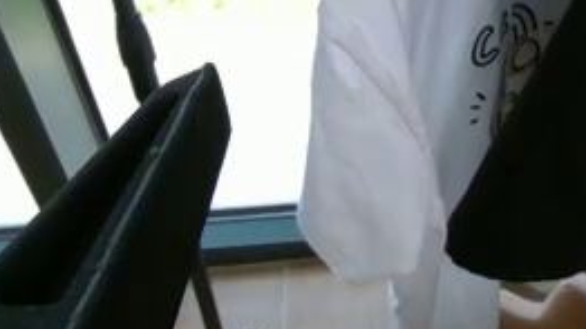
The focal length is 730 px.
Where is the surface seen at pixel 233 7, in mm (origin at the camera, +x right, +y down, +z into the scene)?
(-98, -271, 1269)

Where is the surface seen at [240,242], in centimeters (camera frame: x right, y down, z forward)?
(-10.5, 16.4, 161.3)

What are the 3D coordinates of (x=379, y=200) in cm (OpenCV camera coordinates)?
(9.1, 3.7, 75.9)

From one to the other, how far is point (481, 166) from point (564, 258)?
0.143 m

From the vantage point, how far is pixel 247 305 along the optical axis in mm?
1576

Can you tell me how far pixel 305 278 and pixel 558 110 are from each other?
40.54 inches

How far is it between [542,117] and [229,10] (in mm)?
742

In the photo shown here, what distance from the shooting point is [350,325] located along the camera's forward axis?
1.497 meters

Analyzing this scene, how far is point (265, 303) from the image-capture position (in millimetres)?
1575

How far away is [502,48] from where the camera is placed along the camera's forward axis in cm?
66.0

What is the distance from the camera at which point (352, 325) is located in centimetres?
149.6

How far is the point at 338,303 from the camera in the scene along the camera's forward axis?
5.060 feet

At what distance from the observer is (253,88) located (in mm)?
1381

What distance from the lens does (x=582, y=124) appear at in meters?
0.643

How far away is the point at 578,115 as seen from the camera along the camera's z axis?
640mm
